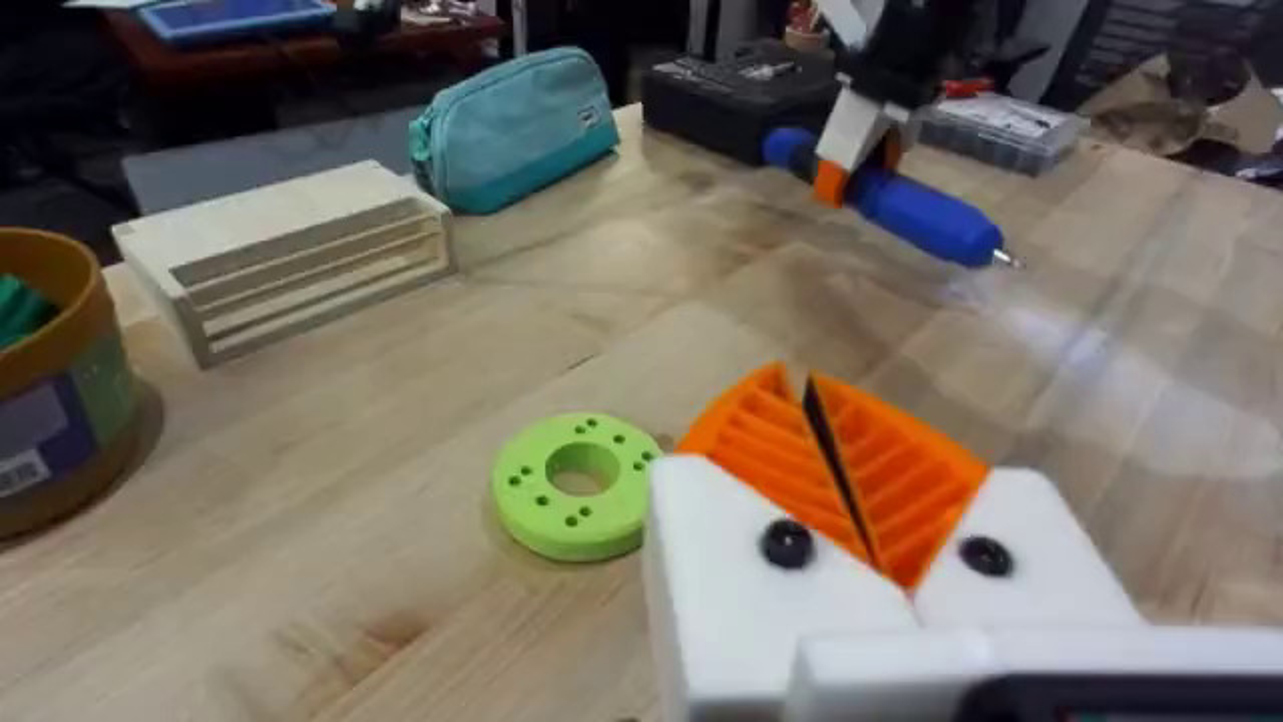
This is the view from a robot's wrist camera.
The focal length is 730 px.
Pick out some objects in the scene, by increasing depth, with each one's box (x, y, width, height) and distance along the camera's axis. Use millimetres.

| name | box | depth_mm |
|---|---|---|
| brown plastic tub | [0, 229, 140, 308] | 325 |
| green ring | [491, 413, 171, 149] | 338 |
| wooden box | [112, 160, 343, 207] | 456 |
| teal pencil case | [409, 48, 210, 165] | 626 |
| black tool case | [642, 40, 198, 124] | 717 |

